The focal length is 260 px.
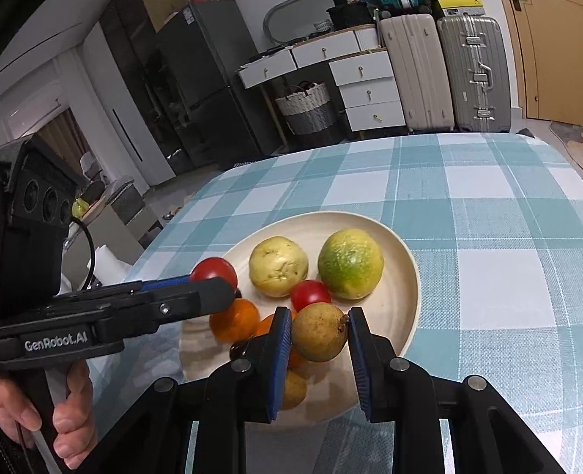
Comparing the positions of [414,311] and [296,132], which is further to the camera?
[296,132]

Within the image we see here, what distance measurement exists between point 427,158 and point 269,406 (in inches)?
13.87

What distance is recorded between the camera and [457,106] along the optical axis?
1.095 metres

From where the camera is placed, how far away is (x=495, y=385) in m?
0.099

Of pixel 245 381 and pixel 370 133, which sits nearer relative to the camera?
pixel 245 381

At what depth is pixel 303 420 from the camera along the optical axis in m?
0.122

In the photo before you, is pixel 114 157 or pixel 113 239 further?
pixel 114 157

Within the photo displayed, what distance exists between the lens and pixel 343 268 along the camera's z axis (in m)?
0.169

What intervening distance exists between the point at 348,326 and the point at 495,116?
1.551m

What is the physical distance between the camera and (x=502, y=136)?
0.938ft

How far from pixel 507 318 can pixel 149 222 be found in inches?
72.82

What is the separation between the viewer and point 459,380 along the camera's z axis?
0.115m

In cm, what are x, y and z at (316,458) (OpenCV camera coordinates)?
(1.1, 13.3, 11.4)

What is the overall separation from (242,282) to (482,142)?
385 millimetres

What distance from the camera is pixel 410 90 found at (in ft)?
3.883

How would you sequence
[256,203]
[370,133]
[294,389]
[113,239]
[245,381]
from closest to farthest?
[245,381]
[294,389]
[256,203]
[113,239]
[370,133]

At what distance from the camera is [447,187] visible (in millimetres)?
252

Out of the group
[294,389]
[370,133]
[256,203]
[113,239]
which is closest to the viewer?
[294,389]

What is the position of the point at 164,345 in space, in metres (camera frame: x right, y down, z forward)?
(-0.140, 0.113, 0.240)

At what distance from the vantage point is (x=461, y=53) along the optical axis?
2.807 ft

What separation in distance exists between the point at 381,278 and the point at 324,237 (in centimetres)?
7.6

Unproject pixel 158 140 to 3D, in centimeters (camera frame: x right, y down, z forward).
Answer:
(-150.8, -108.6, 249.5)

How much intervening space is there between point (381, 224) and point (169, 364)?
241mm
